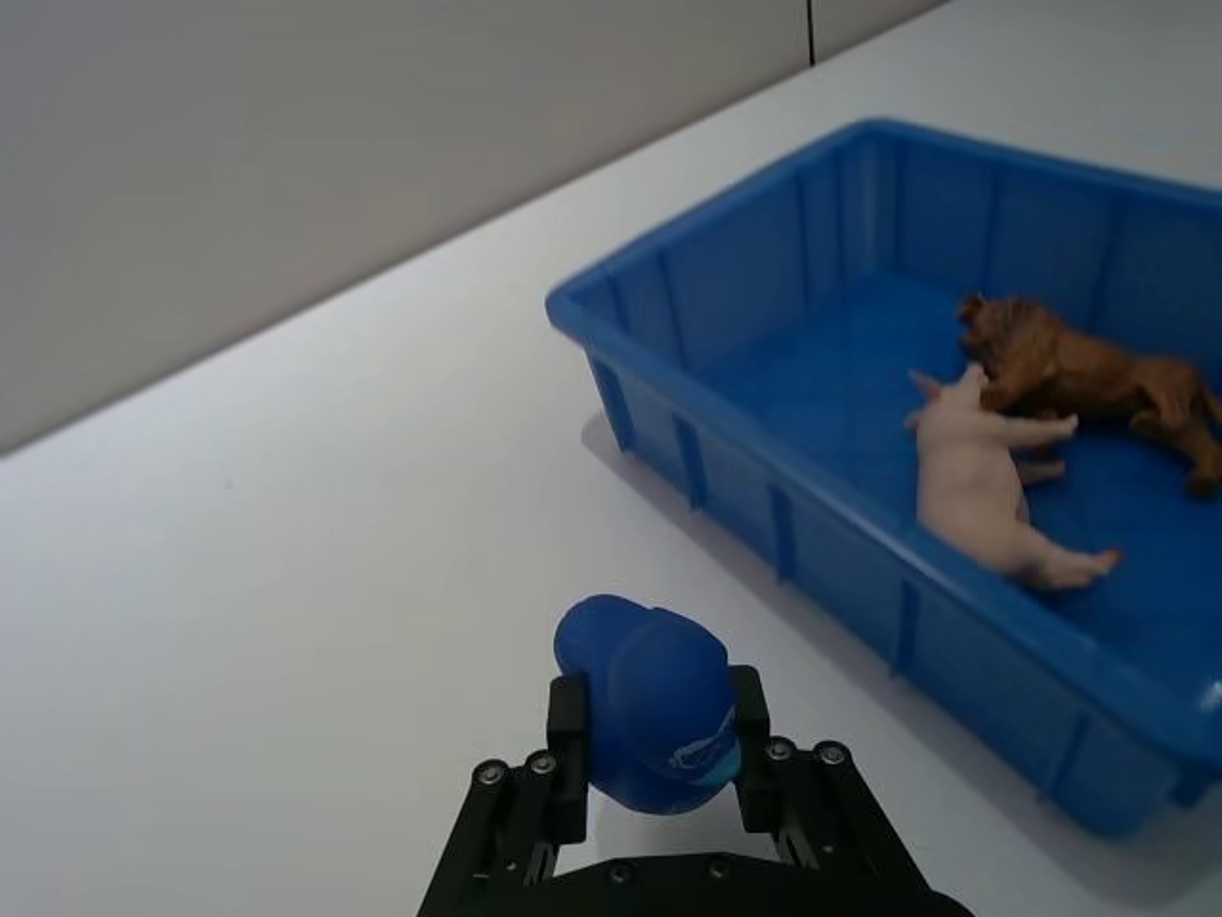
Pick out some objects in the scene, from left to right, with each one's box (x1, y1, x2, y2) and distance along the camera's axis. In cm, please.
- blue plastic bin: [548, 122, 1222, 837], 33.4 cm
- pink pig figurine: [905, 363, 1121, 590], 21.9 cm
- brown lion figurine: [959, 294, 1222, 497], 25.0 cm

